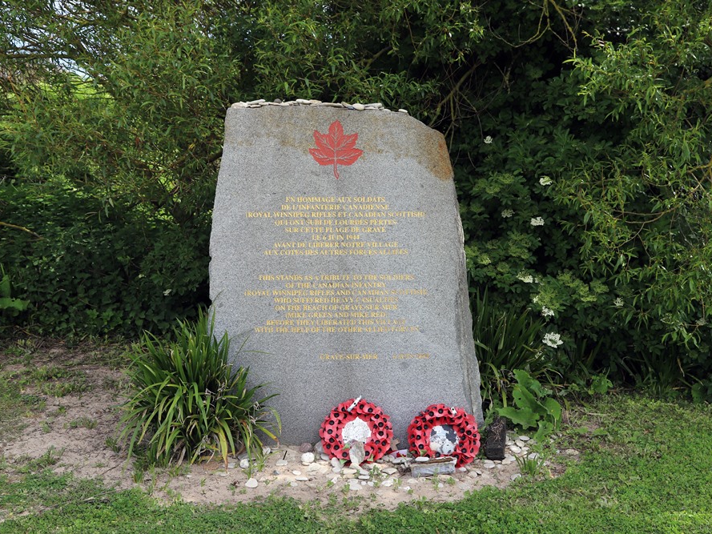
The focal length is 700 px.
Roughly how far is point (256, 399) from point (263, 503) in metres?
0.88

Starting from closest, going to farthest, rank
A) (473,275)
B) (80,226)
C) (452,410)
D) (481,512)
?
(481,512) → (452,410) → (473,275) → (80,226)

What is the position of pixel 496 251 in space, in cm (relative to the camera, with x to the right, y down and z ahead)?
(110, -12, 548)

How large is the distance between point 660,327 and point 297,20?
11.4 feet

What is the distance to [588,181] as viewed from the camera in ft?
16.4

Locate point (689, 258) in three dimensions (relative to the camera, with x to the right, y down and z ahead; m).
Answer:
(2.11, -0.06, 4.47)

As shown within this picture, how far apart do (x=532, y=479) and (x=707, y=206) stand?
207 centimetres

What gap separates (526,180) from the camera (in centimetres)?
564

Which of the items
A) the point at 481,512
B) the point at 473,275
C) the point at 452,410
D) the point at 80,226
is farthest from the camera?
the point at 80,226

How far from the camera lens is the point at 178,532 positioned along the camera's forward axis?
343 cm

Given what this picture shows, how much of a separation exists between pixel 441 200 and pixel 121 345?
3.39 metres

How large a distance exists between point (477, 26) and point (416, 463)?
121 inches

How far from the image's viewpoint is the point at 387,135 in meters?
4.61

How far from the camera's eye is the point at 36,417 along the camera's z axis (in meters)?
4.85

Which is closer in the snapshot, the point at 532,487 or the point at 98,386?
the point at 532,487

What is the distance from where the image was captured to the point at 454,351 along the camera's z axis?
451 centimetres

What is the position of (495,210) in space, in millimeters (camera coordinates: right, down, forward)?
(1153, -464, 5807)

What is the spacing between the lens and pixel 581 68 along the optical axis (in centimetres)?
440

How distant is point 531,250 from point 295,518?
3.14 m

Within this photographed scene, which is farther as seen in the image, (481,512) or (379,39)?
(379,39)

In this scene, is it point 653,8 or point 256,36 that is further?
point 256,36

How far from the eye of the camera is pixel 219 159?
5869mm

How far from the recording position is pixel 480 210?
5.59m
